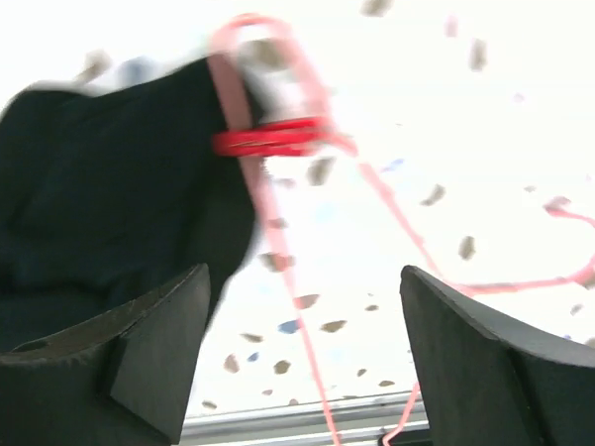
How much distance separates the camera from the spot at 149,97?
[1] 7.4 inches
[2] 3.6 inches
1
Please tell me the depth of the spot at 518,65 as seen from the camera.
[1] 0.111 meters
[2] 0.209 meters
2
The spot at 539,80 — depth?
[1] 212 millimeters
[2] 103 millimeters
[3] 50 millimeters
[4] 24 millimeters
1
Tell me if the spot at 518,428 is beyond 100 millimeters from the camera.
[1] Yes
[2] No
2
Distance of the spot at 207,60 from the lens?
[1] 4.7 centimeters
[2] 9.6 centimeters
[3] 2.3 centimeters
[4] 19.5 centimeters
4
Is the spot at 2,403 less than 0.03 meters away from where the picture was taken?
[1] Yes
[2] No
2
